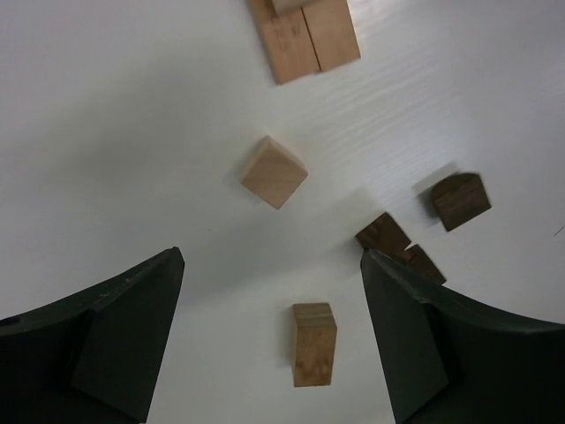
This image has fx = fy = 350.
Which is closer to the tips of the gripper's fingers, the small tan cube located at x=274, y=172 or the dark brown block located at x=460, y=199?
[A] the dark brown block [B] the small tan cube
B

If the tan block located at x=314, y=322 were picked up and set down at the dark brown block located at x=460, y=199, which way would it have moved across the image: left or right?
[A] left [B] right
B

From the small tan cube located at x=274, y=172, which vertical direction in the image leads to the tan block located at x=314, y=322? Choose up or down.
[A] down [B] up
A

